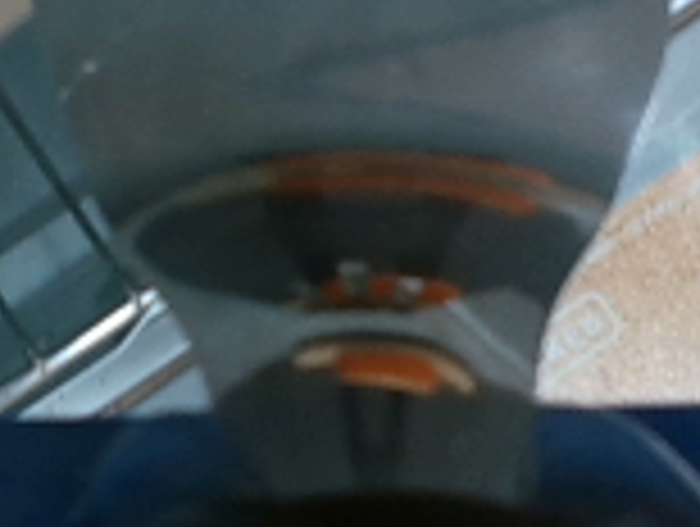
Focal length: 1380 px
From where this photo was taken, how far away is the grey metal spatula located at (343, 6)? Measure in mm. I'd estimate 105 mm.
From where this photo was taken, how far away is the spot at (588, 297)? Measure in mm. I'd estimate 351 mm.
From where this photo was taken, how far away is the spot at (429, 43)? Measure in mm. I'd estimate 105 mm.
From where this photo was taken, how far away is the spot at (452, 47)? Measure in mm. I'd estimate 105 mm.
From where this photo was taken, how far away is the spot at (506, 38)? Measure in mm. I'd estimate 105 mm.
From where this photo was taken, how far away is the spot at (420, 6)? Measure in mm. I'd estimate 105 mm.
